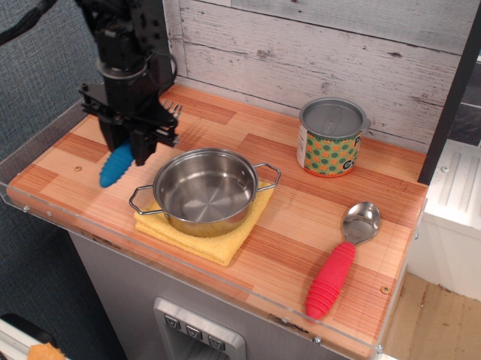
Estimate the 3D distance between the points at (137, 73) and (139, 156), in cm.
9.4
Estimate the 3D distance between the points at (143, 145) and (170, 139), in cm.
2.8
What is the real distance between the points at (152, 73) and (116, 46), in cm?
5.7
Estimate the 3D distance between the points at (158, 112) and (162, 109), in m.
0.006
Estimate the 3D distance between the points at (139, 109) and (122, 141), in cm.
6.4
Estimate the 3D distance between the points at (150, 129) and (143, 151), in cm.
2.6
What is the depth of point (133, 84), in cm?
38.6
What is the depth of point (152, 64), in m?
0.40
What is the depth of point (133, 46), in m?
0.36
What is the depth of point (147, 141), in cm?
42.5
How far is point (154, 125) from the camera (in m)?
0.43
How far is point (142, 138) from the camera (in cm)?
42.0
